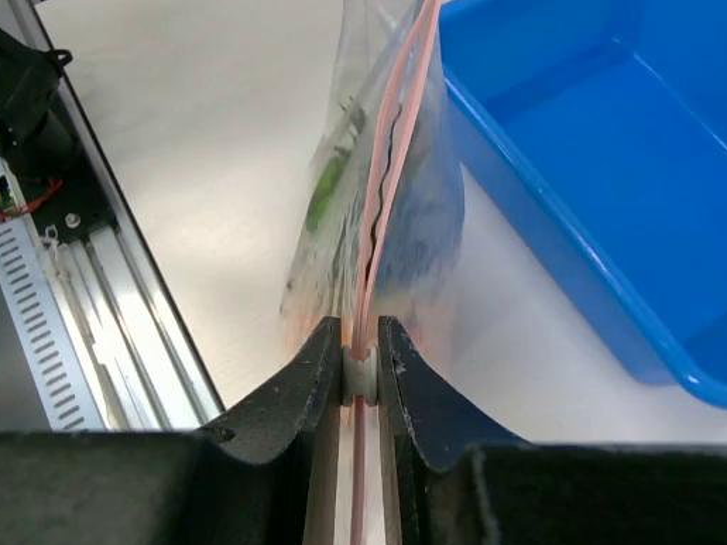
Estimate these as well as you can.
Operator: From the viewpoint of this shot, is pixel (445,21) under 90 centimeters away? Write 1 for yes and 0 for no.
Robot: 1
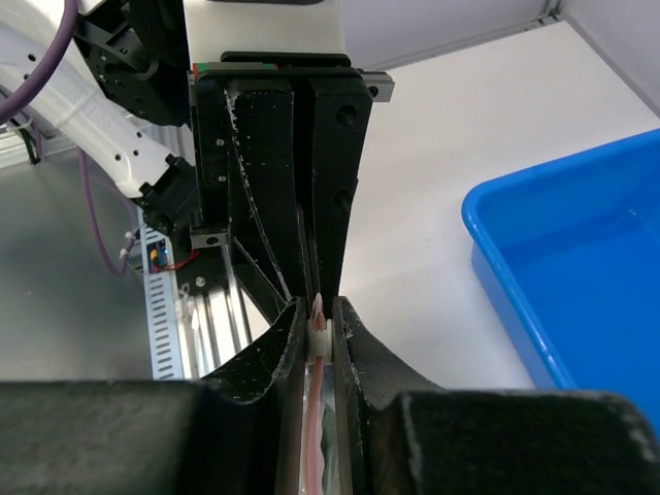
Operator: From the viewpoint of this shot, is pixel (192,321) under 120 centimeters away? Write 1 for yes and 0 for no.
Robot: 1
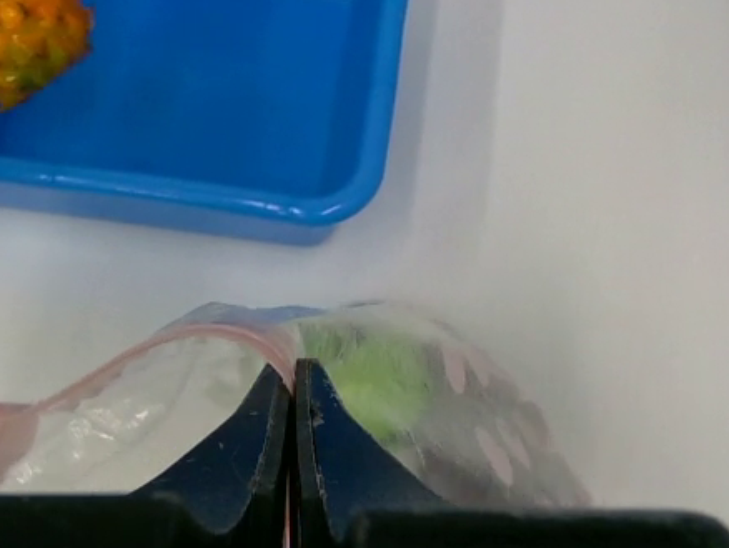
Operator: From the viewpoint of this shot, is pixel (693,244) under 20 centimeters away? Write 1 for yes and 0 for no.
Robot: 0
